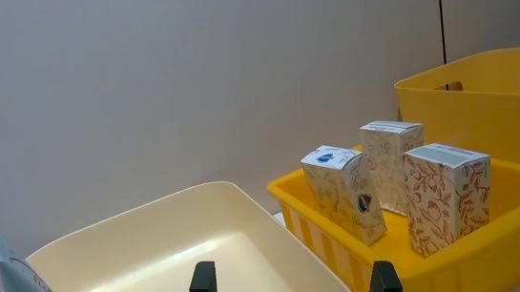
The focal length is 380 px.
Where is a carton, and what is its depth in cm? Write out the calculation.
Position in the image: (447, 177)
Opposite edges: (409, 201), (488, 195)
Apparent span = √((488 − 409)² + (201 − 195)²) = 79 px
Real span ≈ 6.4 cm
Distance = focal length × real span ÷ apparent span = 380 × 6.4 ÷ 79 = 30.8 cm
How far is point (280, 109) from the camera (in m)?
0.490
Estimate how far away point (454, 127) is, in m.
0.448
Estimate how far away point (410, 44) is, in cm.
53.8
